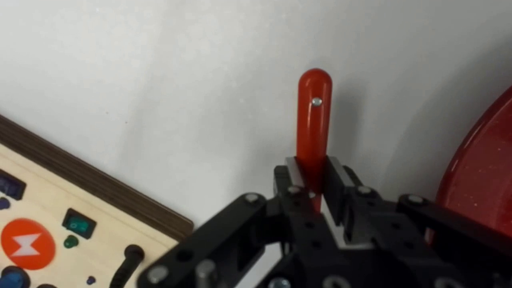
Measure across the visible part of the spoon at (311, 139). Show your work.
Actual size ~ 1.6 cm
Endpoints: (297, 138), (326, 141)
Size in the image = sqrt((326 - 297)**2 + (141 - 138)**2) = 29 px
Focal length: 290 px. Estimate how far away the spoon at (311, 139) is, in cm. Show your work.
Distance from the camera = focal length * actual size / size in the image = 290 * 1.6 / 29 = 16.0 cm
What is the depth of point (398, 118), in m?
0.188
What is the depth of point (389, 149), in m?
0.193
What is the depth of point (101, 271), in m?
0.211
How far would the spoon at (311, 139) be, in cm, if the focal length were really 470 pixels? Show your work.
Distance from the camera = focal length * actual size / size in the image = 470 * 1.6 / 29 = 25.9 cm
